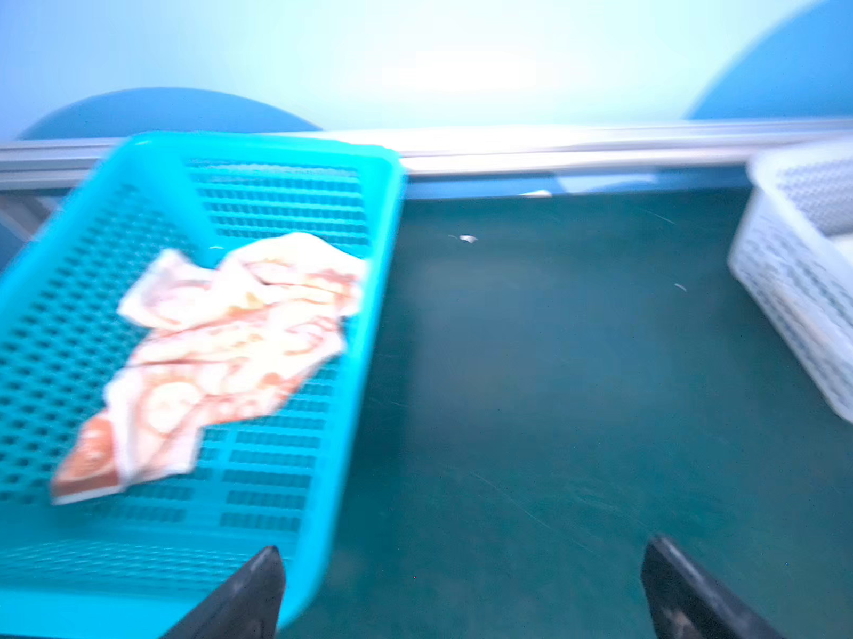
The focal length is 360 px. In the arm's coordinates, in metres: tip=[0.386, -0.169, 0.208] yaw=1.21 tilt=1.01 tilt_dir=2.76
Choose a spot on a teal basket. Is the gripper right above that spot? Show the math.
Teal basket: pixel (106, 566)
Going straight down, the gripper lands at: (447, 573)
Error right in the picture ≈ -0.217 m
Error up in the picture ≈ 0.005 m
Picture right, in the arm's axes = (cos(yaw), sin(yaw)) = (cos(1.21), sin(1.21)) = (0.353, 0.936)
Picture up, in the arm's axes = (-sin(yaw), cos(yaw)) = (-0.936, 0.353)
Move = error right × picture right + error up × picture up = -0.217 × (0.353, 0.936) + 0.005 × (-0.936, 0.353) = (-0.081, -0.201) m
Target = tip + move = (0.386, -0.169) + (-0.081, -0.201) = (0.305, -0.370) m
Distance to move = √((-0.081)² + (-0.201)²) = 0.217 m
Lined up (within 0.02 m)? 0.217 ≥ 0.02, so no
